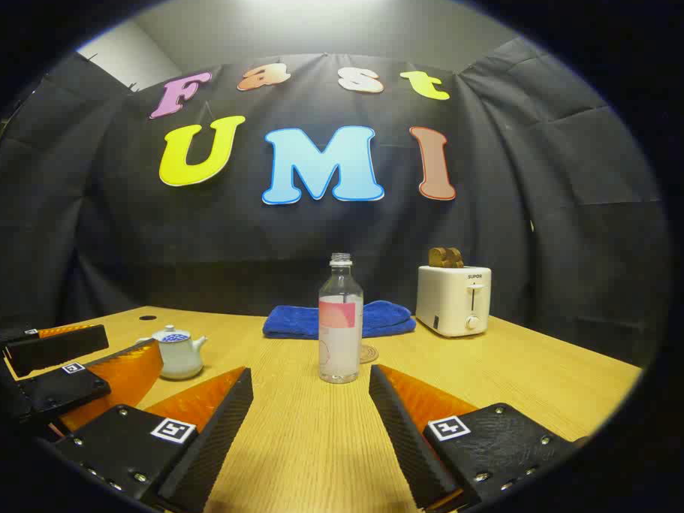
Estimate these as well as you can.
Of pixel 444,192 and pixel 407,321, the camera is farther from pixel 444,192.
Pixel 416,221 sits seventy-two centimetres from the camera.
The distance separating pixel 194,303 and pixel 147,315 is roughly sixteen centimetres.
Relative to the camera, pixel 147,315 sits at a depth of fifty centimetres.
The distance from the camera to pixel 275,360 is thirty-five centimetres.
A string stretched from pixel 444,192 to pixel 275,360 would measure seventy-seven centimetres.
